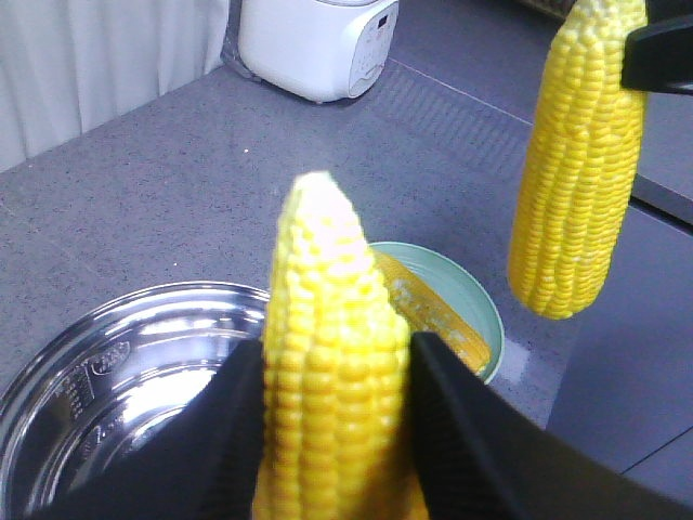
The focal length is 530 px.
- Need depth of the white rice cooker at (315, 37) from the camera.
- 75.6 centimeters
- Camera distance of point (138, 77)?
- 73.0 centimeters
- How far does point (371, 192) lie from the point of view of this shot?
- 70.0 centimeters
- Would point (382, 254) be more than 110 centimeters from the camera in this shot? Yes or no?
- no
